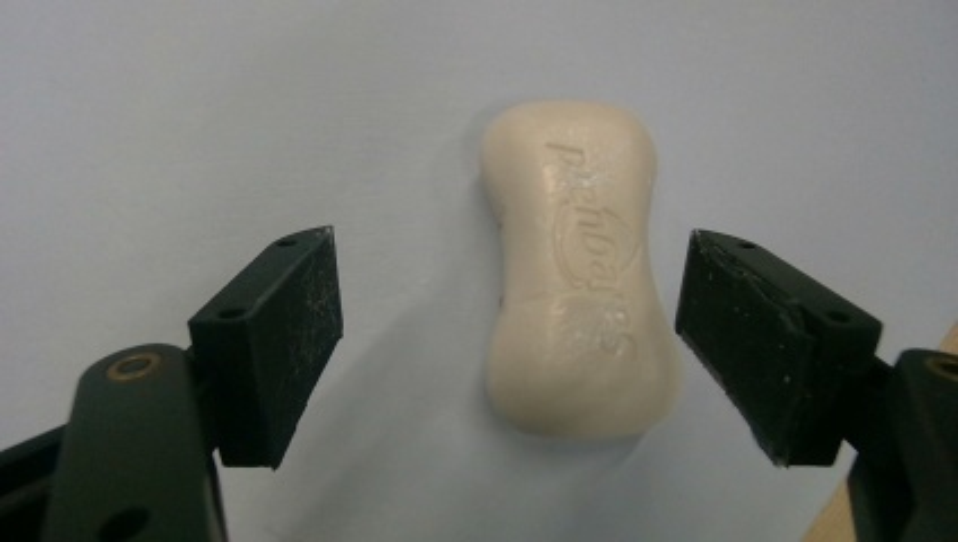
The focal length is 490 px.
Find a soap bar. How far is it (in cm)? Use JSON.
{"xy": [584, 369], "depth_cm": 12.1}
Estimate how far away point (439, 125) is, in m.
0.17
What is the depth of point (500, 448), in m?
0.14
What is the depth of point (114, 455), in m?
0.06
